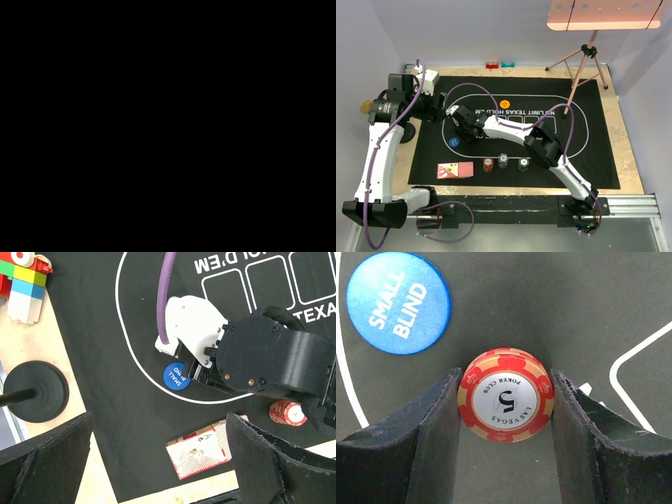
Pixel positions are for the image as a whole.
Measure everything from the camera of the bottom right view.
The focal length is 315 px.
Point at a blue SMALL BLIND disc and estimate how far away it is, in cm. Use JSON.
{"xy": [398, 301], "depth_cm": 14.6}
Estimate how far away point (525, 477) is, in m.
0.173
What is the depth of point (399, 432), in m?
0.076
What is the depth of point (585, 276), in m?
0.144
